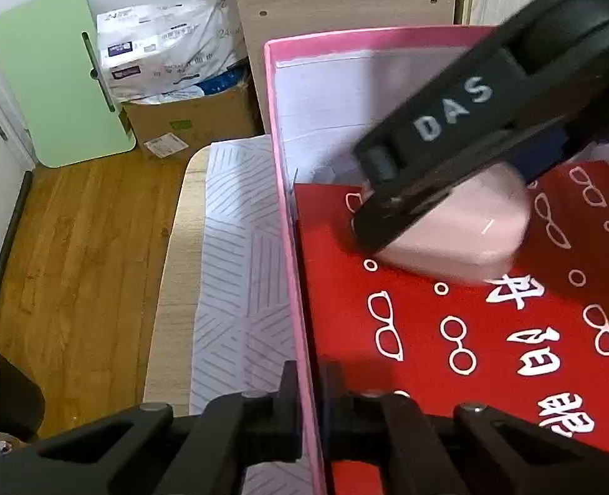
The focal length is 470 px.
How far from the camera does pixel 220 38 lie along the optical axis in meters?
1.049

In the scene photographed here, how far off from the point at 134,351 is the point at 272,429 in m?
1.010

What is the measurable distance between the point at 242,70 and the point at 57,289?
0.765 metres

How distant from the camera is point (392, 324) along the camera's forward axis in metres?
0.191

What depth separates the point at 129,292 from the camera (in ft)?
3.606

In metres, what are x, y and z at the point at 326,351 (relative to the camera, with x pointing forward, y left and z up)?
(0.180, -0.009, -0.041)

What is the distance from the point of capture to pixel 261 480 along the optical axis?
182 mm

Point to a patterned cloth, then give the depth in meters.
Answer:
(232, 278), 0.249 meters

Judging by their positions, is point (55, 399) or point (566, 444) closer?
point (566, 444)

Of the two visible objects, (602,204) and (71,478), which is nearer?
(71,478)

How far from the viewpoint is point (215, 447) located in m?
0.074

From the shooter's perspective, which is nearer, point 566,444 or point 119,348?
point 566,444

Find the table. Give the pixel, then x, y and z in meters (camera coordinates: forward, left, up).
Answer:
(170, 278), at (0.258, 0.077, -0.017)

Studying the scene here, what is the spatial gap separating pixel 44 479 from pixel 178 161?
52.81 inches

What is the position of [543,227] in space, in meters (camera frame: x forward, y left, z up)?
(0.211, -0.119, 0.011)

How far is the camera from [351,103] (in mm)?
224

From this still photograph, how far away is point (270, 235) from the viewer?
0.263 metres

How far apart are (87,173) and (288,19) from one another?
0.869 m

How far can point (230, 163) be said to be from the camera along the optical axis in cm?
30.7
